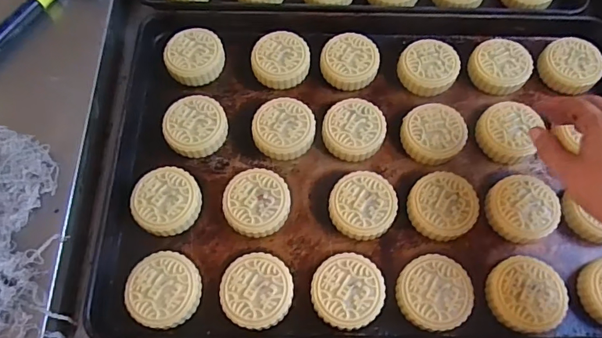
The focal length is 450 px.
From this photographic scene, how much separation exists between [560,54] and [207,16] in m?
0.44

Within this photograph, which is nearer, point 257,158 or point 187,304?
point 187,304

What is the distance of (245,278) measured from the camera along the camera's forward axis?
1.460 ft

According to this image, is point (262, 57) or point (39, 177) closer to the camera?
point (39, 177)

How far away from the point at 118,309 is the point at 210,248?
105mm

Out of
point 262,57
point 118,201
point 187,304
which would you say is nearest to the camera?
point 187,304

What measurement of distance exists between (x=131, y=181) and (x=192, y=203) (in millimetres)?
79

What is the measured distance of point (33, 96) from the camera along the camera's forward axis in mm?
584

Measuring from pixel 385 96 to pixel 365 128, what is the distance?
0.07m

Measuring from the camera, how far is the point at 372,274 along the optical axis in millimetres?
447

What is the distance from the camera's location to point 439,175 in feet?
1.62

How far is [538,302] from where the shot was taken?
1.425 ft

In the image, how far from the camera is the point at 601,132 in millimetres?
368

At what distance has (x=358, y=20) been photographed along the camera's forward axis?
22.92 inches

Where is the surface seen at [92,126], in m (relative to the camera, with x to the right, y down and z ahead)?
(-0.238, -0.048, 0.519)

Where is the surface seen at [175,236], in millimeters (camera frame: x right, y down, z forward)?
(-134, 72, 487)

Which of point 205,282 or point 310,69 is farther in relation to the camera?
point 310,69

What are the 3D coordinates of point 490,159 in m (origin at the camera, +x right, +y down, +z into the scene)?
(0.218, -0.010, 0.522)

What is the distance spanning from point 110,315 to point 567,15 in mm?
626

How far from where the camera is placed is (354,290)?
0.44m

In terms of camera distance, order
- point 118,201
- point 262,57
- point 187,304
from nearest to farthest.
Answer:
1. point 187,304
2. point 118,201
3. point 262,57

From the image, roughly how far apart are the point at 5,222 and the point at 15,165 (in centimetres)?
5.7

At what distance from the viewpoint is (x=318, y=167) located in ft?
1.71
